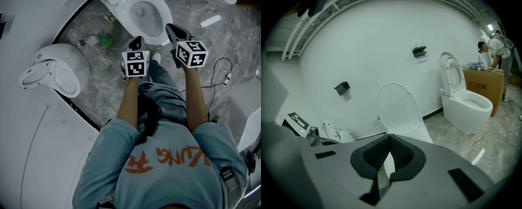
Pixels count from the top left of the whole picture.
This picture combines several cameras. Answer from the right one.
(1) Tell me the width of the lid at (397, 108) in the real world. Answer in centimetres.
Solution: My estimate is 34.4cm.
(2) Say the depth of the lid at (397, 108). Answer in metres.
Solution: Somewhere near 0.535m.
